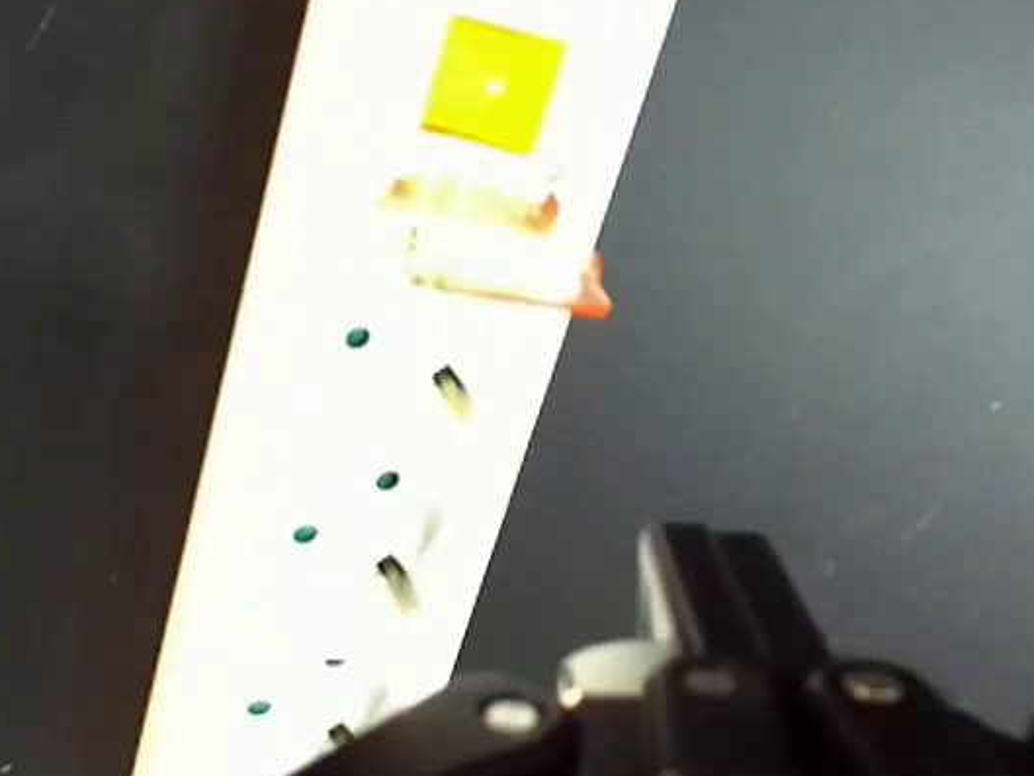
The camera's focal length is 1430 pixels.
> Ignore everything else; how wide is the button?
~1.8 cm
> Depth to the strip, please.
~24.9 cm
